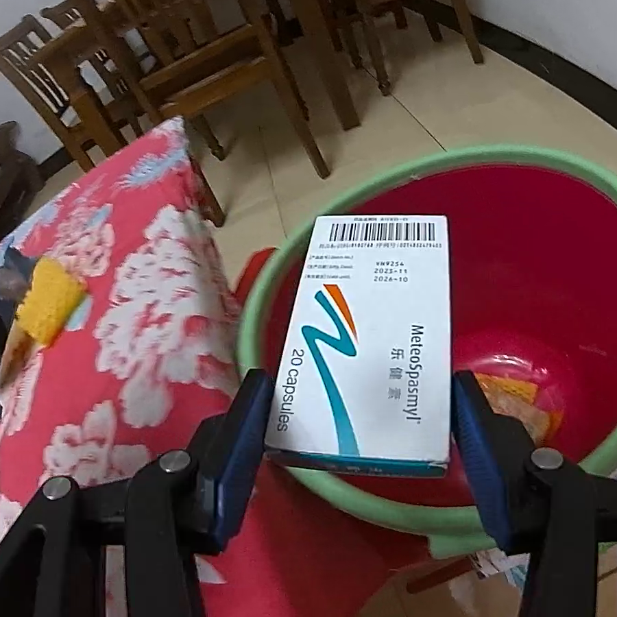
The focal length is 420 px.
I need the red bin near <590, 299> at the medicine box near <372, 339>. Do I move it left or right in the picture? left
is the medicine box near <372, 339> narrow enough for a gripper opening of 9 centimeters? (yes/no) yes
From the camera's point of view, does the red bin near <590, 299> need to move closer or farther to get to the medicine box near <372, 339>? closer
